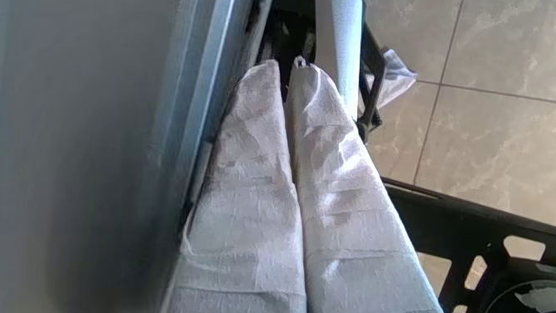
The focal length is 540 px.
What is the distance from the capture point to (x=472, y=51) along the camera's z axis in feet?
3.41

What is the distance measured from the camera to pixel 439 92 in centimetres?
108.6

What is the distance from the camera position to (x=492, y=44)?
3.365 ft

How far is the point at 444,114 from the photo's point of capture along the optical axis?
111.1cm

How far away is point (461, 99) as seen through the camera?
1092mm

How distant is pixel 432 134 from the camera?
1.13 m
